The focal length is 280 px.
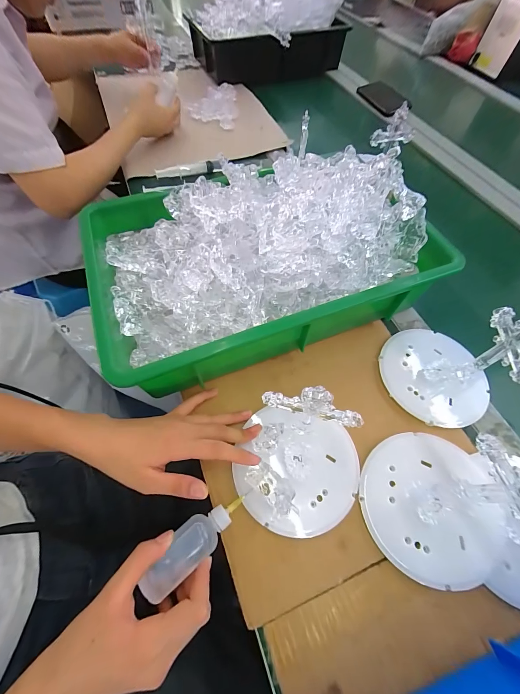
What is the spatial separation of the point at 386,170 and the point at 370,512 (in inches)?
14.80

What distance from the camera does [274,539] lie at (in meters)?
0.266

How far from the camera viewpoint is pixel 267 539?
0.266 m

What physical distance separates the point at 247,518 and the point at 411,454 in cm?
18.2

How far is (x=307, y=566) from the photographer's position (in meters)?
0.257

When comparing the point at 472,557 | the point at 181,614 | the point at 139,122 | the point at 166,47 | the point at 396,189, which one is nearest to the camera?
the point at 181,614

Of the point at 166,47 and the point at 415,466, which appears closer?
the point at 415,466

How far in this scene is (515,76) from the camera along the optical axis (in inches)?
29.37

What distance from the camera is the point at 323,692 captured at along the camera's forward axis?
22.1cm

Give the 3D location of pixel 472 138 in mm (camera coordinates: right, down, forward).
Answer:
(749, -733, 982)

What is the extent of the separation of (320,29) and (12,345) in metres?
1.115

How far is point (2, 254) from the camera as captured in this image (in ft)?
1.870

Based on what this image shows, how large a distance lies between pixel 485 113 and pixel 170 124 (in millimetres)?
959

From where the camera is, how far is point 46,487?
1.171 ft

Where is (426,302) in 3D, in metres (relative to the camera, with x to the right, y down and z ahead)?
(0.675, -0.182, 1.135)

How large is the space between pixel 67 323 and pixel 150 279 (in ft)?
1.377

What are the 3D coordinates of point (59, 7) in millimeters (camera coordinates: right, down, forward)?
(-670, -1136, 935)

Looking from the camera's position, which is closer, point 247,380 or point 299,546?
point 299,546

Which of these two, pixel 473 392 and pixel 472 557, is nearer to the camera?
pixel 472 557

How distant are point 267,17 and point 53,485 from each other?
1046mm

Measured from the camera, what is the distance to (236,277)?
330mm

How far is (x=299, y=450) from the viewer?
0.291m

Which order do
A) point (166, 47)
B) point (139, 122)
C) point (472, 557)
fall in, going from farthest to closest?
point (166, 47) → point (139, 122) → point (472, 557)
